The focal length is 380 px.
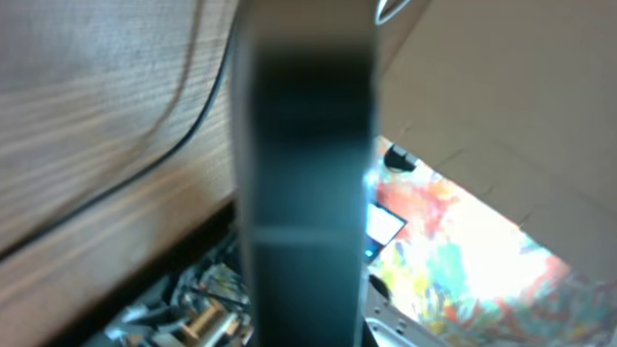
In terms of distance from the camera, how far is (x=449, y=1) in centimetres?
68.3

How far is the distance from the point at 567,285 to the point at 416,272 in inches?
36.52

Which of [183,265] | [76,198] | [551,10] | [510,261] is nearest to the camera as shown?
[76,198]

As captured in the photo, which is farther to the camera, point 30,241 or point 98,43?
point 30,241

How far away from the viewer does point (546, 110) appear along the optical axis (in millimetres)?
685

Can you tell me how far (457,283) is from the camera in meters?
2.58

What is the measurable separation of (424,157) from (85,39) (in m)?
0.79

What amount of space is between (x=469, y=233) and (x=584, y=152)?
1.85 meters

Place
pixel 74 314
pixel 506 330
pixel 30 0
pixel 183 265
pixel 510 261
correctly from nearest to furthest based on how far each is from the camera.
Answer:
pixel 30 0
pixel 74 314
pixel 183 265
pixel 510 261
pixel 506 330

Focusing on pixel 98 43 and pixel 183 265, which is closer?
pixel 98 43

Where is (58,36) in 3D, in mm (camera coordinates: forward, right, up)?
(124, -83, 45)

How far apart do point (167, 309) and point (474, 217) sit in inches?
91.88

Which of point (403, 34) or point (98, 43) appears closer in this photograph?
point (98, 43)

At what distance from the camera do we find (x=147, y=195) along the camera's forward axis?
0.25 meters

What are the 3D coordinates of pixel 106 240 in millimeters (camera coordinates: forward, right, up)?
(240, -129, -43)

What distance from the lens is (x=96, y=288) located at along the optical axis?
0.898 feet

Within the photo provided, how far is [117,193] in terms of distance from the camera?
0.707ft

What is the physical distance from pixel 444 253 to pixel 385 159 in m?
1.40

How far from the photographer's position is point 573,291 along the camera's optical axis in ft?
7.45

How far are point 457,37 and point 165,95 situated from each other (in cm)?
65.8

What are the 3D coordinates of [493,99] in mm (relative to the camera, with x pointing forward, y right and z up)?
(722, 362, 144)

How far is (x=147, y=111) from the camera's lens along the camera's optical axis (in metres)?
0.19

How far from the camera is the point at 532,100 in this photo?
2.263 feet
